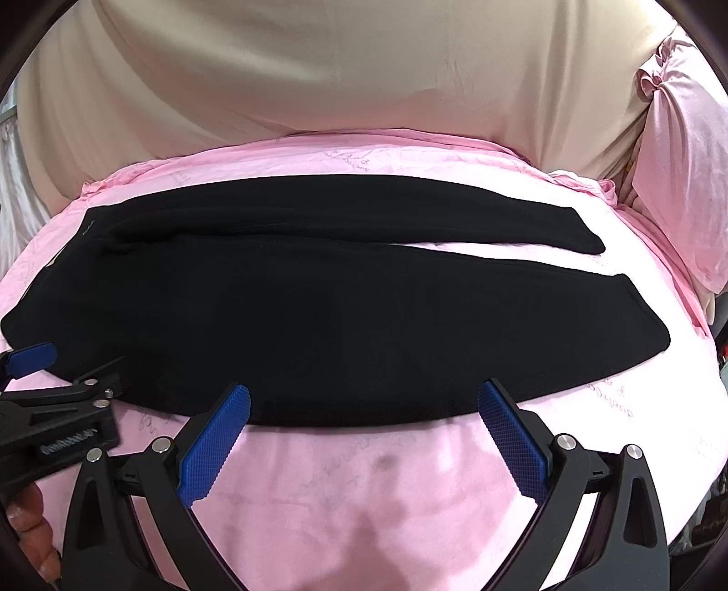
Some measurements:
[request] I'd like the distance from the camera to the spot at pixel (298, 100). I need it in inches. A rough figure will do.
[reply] It's roughly 17 in from the lens.
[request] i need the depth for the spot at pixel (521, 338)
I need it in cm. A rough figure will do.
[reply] Somewhere near 19 cm.
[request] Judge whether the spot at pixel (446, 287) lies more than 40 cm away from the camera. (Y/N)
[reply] N
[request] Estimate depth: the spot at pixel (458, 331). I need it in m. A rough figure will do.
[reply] Its depth is about 0.19 m.
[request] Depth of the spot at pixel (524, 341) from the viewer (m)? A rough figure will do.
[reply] Around 0.19 m.
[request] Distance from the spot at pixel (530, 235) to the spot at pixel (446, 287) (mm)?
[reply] Roughly 141 mm in a straight line.
